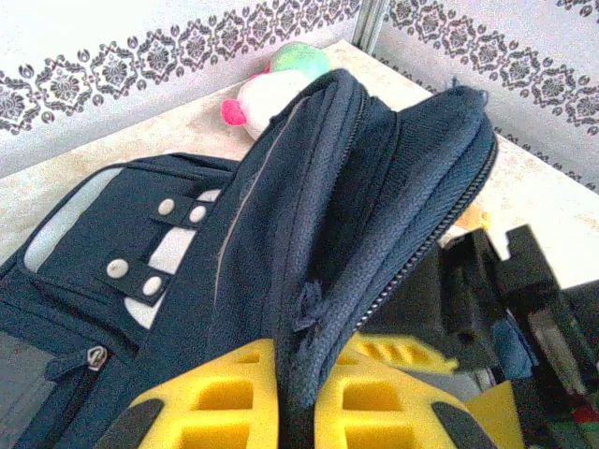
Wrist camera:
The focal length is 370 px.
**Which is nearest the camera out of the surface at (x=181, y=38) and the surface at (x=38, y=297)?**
surface at (x=38, y=297)

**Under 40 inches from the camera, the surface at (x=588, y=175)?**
Yes.

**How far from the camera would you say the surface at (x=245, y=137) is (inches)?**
20.1

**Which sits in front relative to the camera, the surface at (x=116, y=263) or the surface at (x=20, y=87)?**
surface at (x=116, y=263)

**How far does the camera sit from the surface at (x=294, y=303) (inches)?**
3.1

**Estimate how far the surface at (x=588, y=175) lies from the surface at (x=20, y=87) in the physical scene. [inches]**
32.3

